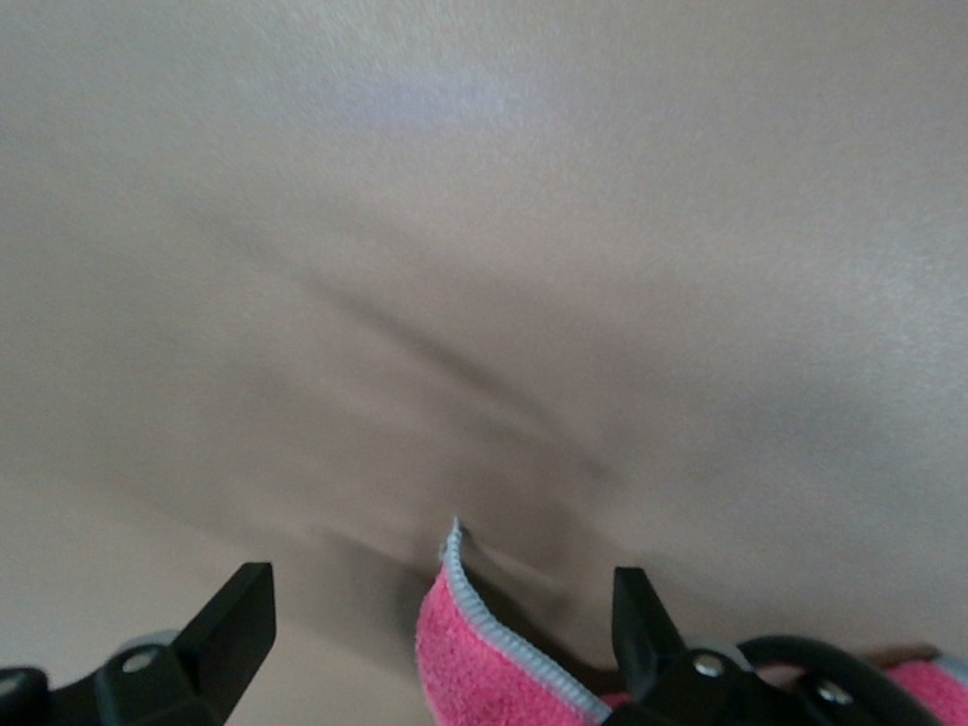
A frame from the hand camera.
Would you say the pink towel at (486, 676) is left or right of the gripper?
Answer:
Right.
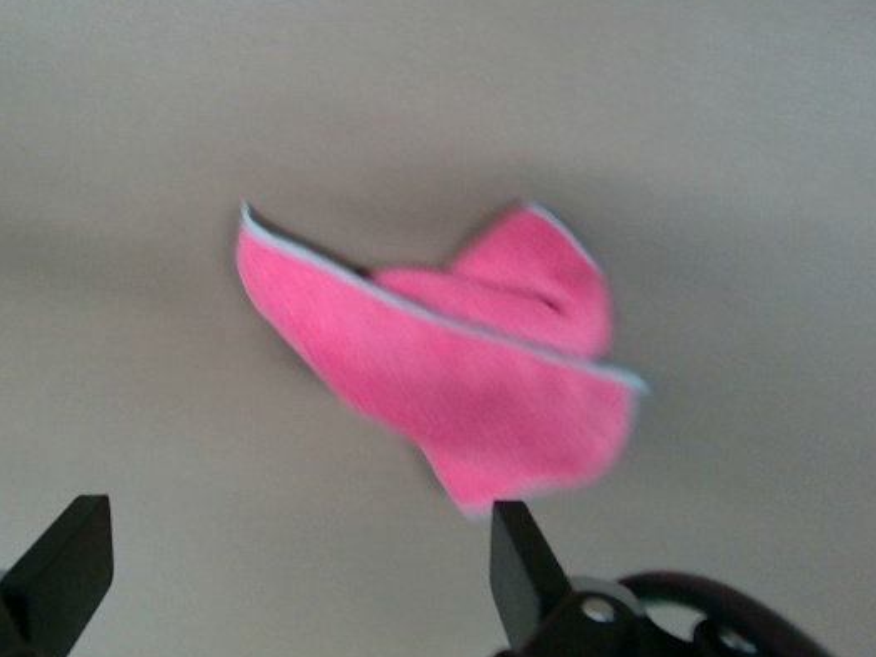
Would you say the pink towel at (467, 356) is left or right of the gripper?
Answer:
Right.
